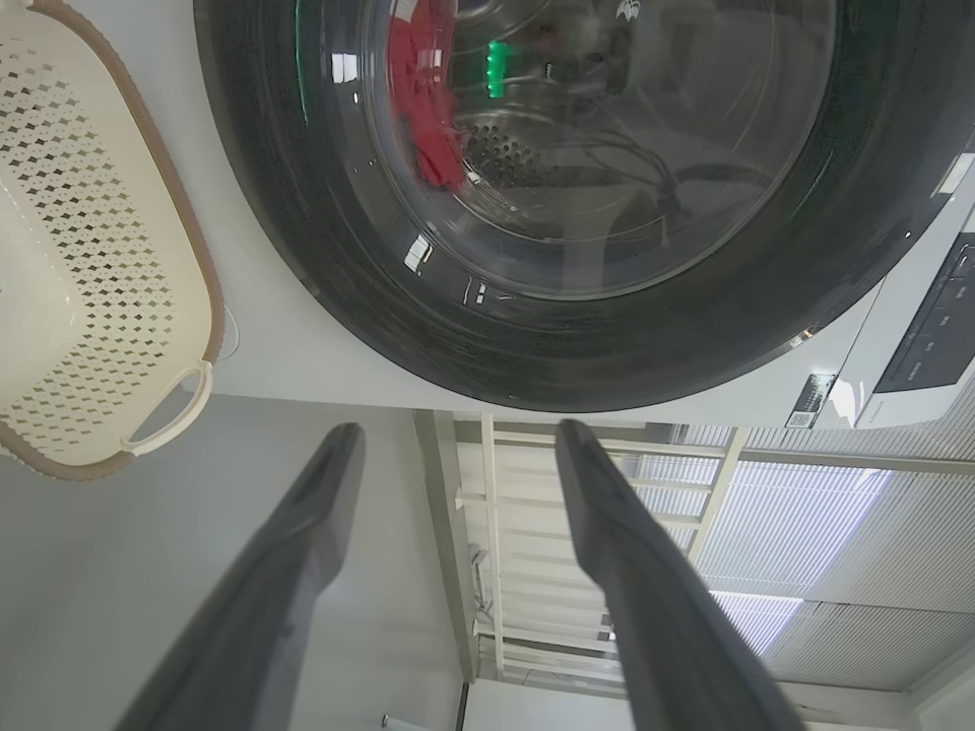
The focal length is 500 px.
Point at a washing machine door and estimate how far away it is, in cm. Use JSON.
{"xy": [296, 254], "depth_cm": 38.8}
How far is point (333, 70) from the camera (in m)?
0.334
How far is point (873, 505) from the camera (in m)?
1.852
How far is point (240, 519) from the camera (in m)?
0.753
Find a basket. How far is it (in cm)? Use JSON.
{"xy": [113, 133], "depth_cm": 37.5}
